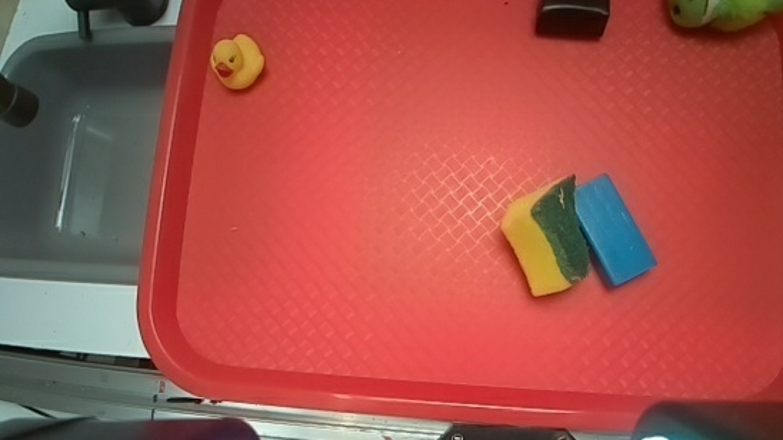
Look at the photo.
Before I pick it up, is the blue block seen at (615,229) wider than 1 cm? yes
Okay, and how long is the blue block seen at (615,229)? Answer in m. ~0.061 m
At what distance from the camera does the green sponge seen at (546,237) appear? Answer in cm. ~24.6 cm
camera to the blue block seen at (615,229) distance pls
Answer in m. ~0.265 m
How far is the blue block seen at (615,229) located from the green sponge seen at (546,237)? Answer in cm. ~4.9 cm
